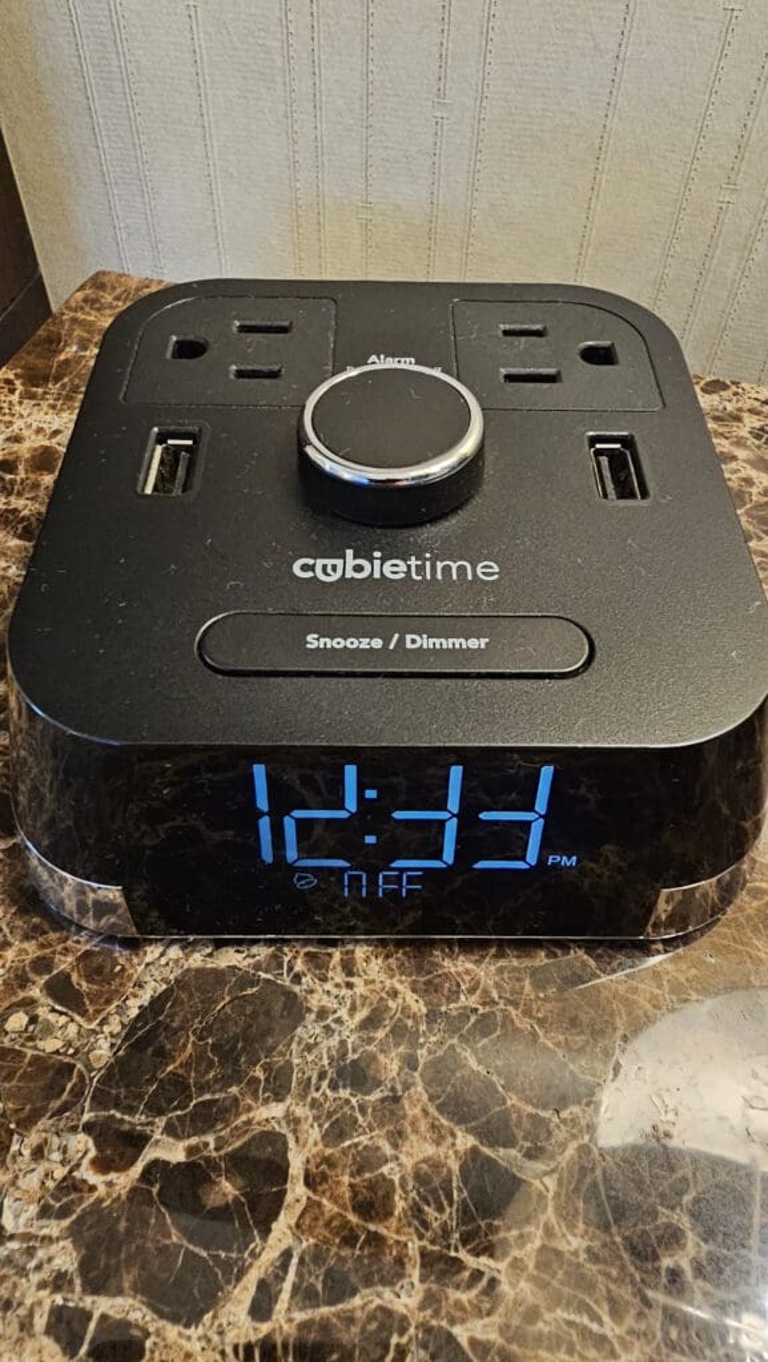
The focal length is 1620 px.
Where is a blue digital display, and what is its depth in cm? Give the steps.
Location: (405, 826)
Edge pixels: (258, 826), (545, 823)
Span in the image = √((545 - 258)² + (826 - 823)²) = 287 px
True span ≈ 4.3 cm
Depth = focal length · true span / span in the image = 1620 · 4.3 / 287 = 24.3 cm
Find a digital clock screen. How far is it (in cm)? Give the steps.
Location: (418, 843)
Edge pixels: (131, 847), (732, 835)
Span in the image = √((732 - 131)² + (847 - 835)²) = 601 px
True span ≈ 9.0 cm
Depth = focal length · true span / span in the image = 1620 · 9.0 / 601 = 24.3 cm
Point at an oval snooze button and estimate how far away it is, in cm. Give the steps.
Location: (393, 644)
Edge pixels: (200, 644), (590, 647)
Span in the image = √((590 - 200)² + (647 - 644)²) = 390 px
True span ≈ 5.8 cm
Depth = focal length · true span / span in the image = 1620 · 5.8 / 390 = 24.1 cm
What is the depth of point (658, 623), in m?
0.248
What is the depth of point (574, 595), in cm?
25.1
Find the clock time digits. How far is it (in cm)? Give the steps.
Location: (399, 817)
Edge pixels: (258, 823), (542, 826)
Span in the image = √((542 - 258)² + (826 - 823)²) = 284 px
True span ≈ 4.2 cm
Depth = focal length · true span / span in the image = 1620 · 4.2 / 284 = 24.0 cm
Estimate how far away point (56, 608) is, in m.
0.248
